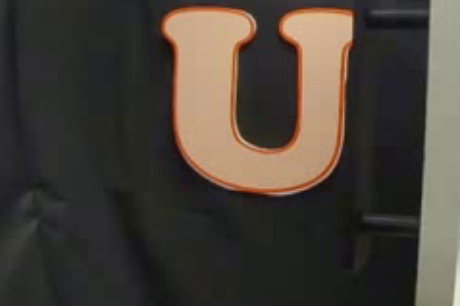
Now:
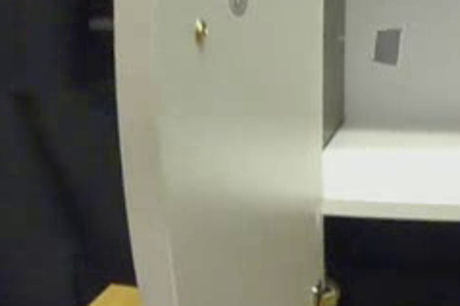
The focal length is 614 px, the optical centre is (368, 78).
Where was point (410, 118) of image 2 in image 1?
out of view
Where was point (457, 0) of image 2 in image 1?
out of view
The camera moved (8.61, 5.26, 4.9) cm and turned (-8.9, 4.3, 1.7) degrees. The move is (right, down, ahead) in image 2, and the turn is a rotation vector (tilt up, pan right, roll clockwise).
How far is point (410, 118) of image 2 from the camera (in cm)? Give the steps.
In image 1: out of view, so can't triangulate
Estimated depth ~ 75.3 cm
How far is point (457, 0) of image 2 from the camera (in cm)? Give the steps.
In image 1: out of view, so can't triangulate
Estimated depth ~ 71.8 cm
